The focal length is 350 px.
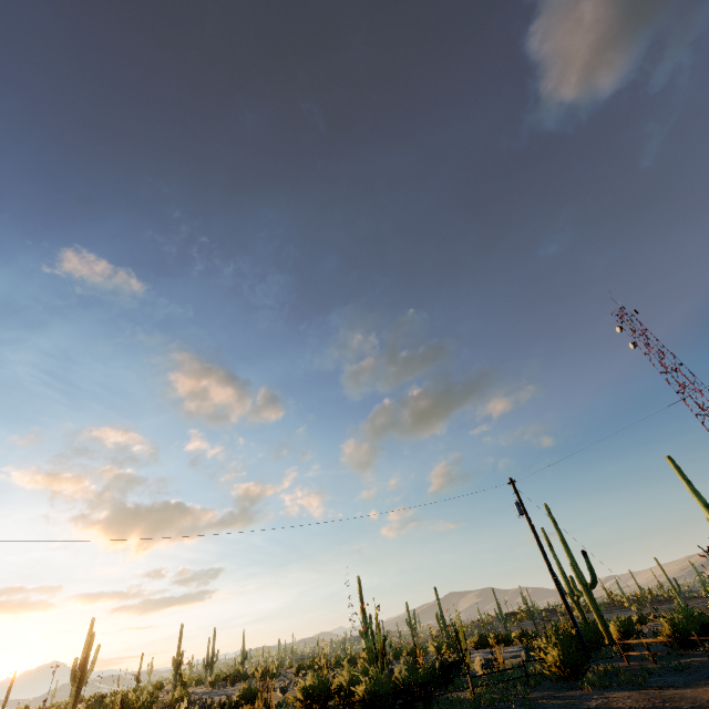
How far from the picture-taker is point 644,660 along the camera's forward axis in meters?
16.8

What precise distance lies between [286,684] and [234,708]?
20.2 m

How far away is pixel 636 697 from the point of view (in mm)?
10508

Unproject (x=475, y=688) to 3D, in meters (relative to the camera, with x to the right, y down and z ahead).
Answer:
(5.32, 14.65, 15.55)

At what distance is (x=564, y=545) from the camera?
26453 millimetres

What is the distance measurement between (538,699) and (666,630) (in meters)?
10.4

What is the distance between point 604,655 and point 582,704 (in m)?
11.7

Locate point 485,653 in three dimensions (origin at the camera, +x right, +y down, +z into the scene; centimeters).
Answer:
(1440, 3274, 3888)

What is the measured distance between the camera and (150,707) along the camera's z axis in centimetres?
2416

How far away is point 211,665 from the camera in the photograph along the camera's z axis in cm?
7506

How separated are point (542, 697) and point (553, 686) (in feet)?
8.52

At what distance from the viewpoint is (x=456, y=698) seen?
14.4m

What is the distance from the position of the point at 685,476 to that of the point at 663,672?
46.5 ft

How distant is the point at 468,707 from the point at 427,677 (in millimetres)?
2610

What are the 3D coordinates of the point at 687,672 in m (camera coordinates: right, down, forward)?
(12.19, 11.66, 12.98)

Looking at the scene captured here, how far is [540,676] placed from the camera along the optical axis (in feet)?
52.8

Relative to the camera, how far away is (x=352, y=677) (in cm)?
1820

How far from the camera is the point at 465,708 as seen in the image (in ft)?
39.8
